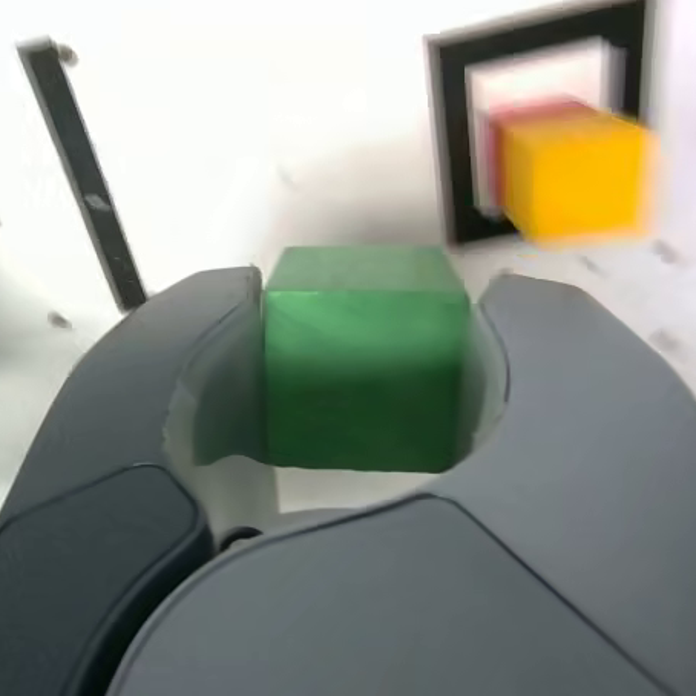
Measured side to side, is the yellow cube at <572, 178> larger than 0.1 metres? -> no
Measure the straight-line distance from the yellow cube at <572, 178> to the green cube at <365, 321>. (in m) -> around 0.168 metres
